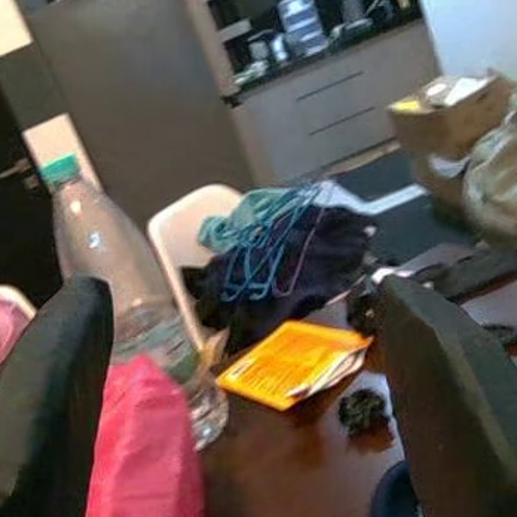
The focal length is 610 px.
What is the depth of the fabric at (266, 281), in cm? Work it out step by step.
Actual size: about 36.6 cm
Edges: (198, 315), (367, 231)
Size in pixels = sqrt((367 - 198)^2 + (315 - 231)^2) = 189 px
Distance from the camera = focal length * actual size / size in pixels = 610 * 36.6 / 189 = 118.1 cm
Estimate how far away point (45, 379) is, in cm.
7.3
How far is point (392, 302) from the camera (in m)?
0.097
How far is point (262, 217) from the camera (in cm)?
126.7
